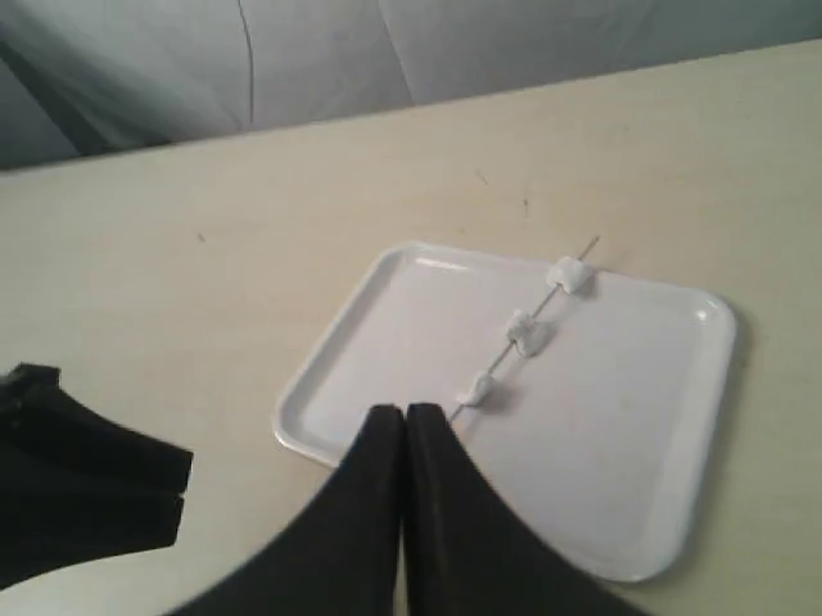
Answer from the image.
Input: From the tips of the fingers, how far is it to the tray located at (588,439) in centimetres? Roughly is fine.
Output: 28 centimetres
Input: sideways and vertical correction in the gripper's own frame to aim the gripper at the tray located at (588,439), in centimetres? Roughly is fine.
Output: right: 11 centimetres, then down: 14 centimetres
